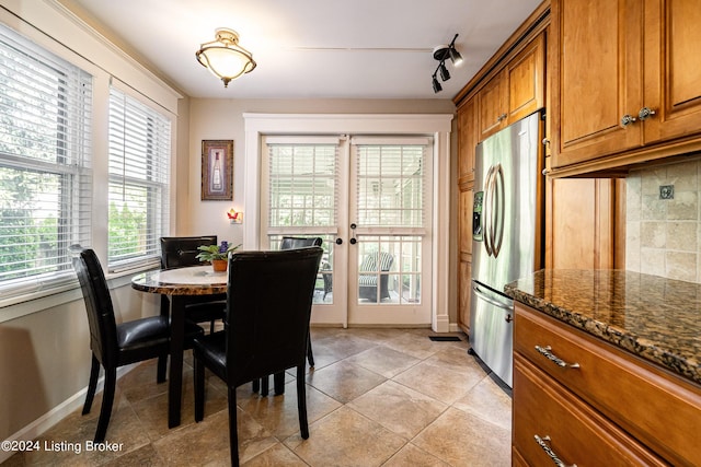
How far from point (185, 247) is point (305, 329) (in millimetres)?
1541

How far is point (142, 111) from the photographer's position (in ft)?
7.86

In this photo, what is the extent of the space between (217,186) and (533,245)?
291 centimetres

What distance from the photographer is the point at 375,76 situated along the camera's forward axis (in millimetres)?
2582

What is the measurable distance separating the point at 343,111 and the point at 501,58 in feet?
4.88

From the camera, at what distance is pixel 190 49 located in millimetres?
2217

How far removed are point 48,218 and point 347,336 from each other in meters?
2.39

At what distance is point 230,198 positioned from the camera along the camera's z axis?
10.1 ft

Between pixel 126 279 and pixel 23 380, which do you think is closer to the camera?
pixel 23 380

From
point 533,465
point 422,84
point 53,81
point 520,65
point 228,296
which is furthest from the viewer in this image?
point 422,84

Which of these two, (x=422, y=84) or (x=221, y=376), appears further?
(x=422, y=84)

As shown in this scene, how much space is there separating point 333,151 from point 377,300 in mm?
1697

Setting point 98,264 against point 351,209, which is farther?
point 351,209

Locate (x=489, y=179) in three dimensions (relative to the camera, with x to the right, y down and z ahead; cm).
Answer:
(107, -41, 222)

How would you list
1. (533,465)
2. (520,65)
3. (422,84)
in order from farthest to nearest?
(422,84), (520,65), (533,465)

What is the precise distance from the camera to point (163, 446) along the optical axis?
4.73 feet

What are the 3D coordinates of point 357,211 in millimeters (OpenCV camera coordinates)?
(78, -240, 3154)

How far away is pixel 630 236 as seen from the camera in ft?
4.34

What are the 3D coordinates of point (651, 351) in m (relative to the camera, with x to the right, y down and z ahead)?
(0.59, 0.23, 0.56)

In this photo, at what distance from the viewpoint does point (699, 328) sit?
2.18 feet

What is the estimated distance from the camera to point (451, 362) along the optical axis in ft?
7.75

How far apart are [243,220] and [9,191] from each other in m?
1.70

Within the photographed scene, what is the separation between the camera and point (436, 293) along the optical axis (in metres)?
3.07
